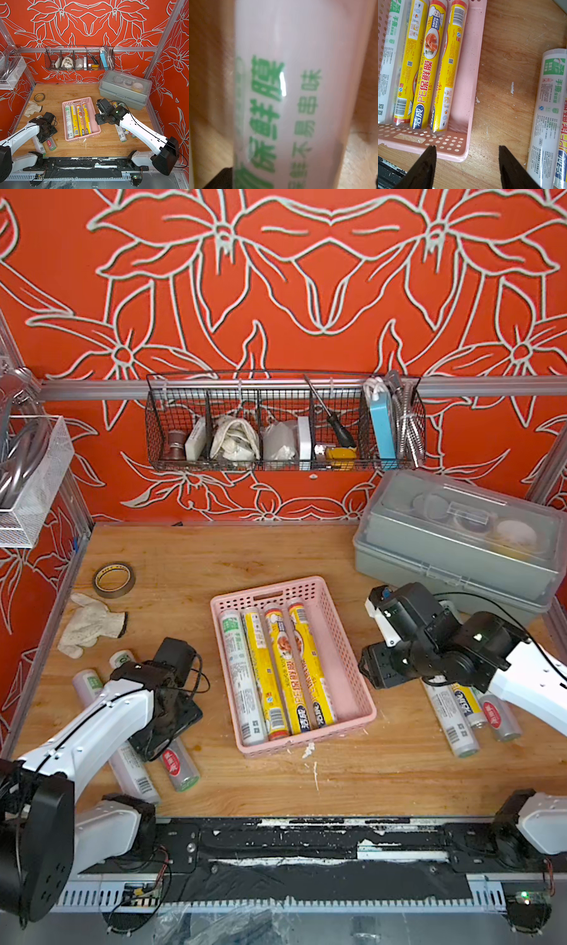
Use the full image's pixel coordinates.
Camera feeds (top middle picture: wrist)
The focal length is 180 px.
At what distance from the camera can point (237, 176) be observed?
2.81 inches

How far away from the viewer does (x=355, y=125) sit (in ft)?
0.344

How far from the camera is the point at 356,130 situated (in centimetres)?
10.6

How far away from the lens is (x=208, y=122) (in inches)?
4.55

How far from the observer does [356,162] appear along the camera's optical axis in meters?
0.114

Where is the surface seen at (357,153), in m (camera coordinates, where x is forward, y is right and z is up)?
(0.111, 0.047, -0.035)

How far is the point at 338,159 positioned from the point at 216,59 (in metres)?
0.078

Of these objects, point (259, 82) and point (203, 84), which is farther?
point (203, 84)

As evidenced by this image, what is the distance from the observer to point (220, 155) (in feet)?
0.405

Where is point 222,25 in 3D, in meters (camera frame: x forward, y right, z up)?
(0.094, -0.032, 0.035)

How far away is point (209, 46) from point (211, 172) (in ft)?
0.259

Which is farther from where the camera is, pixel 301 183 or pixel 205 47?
pixel 205 47

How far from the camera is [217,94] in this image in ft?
0.355

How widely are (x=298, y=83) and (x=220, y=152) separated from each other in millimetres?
92

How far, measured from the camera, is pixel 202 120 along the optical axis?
0.116 m

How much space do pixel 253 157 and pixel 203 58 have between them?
65mm
